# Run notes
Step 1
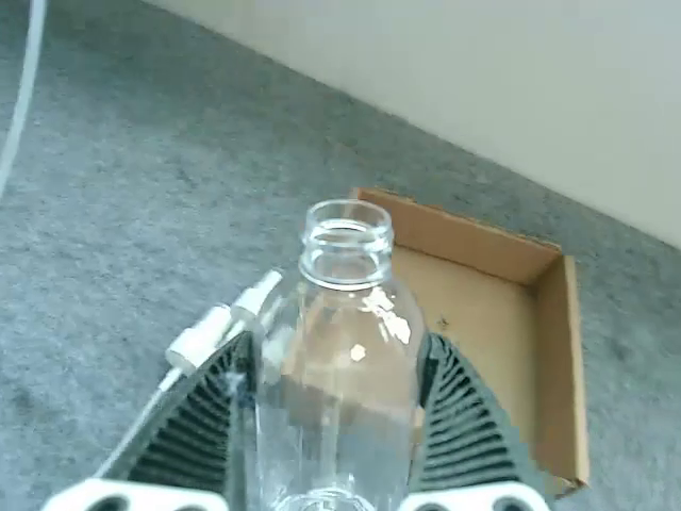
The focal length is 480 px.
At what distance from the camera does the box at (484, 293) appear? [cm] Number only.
34.2
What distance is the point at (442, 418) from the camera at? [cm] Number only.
9.5
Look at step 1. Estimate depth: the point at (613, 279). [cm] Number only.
37.4
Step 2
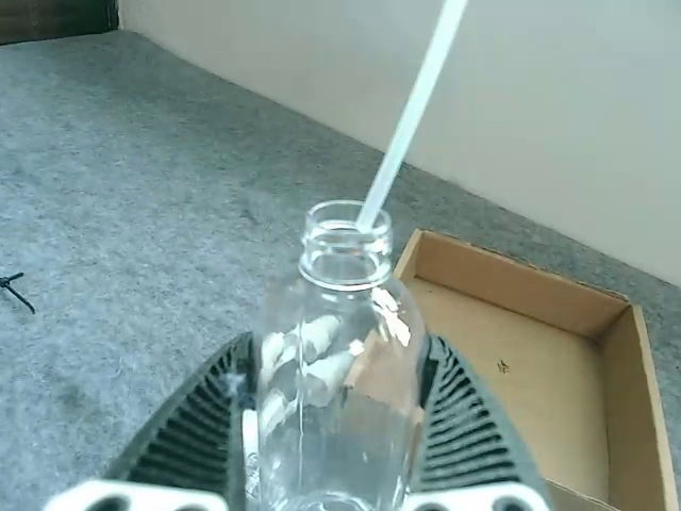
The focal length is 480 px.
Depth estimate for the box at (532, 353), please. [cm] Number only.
31.9
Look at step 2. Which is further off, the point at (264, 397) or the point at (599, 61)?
point at (599, 61)
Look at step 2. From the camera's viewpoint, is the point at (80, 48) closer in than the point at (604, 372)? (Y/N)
N
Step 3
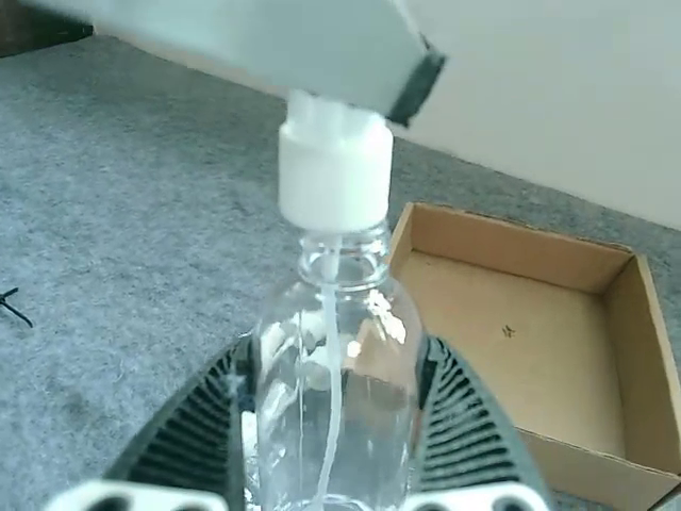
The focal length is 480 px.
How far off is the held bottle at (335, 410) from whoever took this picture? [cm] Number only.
11.1
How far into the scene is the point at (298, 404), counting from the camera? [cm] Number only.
11.1
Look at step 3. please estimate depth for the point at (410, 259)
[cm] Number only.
34.5
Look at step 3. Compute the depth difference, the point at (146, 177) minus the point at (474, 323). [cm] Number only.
10.3
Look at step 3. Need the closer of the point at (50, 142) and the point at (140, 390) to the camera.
point at (140, 390)
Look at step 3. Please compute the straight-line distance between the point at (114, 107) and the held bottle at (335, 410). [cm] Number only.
49.3
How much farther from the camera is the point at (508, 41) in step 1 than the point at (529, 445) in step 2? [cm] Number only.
12.0
